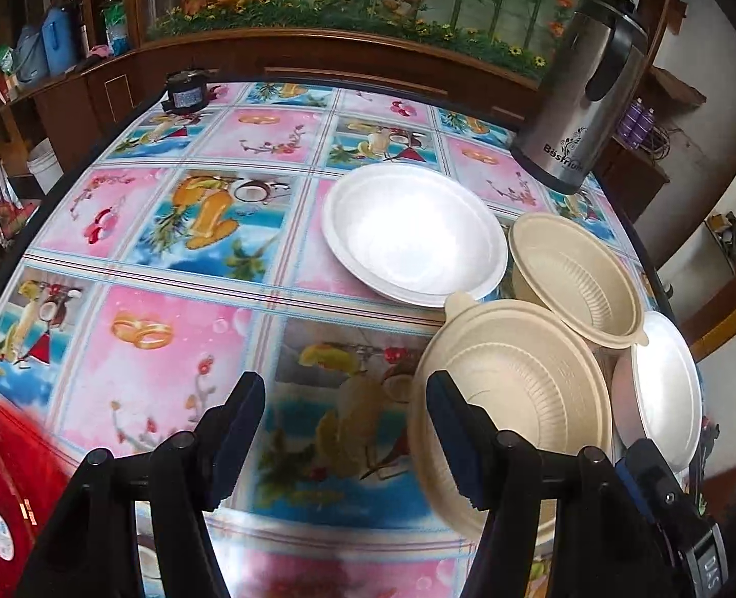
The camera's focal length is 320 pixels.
Report the depth value at point (405, 506). -> 0.149 m
Determine whether point (262, 65) is positioned at a distance of less than 2 m from the camera. (Y/N) -> Y
I'm trying to tell which is farther from the camera, point (317, 23) or point (350, 125). -> point (317, 23)
Q: distance between point (382, 72) and point (317, 23)? -> 0.299 m
Estimate how far from the lens point (382, 72) is. -> 0.887 m
Measure point (350, 125) to point (203, 410), straight line. -> 0.345 m
How far is point (334, 388) from where the picture was taken? -> 0.181 m
Point (203, 410) is how far from the camera? -> 0.157 m
